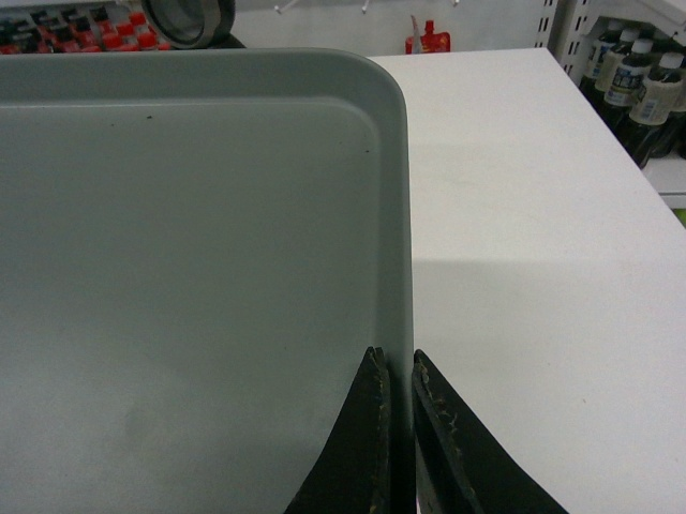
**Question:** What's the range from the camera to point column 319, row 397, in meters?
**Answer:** about 0.105m

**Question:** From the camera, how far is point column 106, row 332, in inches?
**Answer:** about 4.5in

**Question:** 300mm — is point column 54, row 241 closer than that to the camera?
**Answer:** yes

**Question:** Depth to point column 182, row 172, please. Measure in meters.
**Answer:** about 0.146m

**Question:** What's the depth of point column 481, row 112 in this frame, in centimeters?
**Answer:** about 43.3cm

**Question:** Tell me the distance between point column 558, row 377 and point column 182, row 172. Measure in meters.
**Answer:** about 0.206m

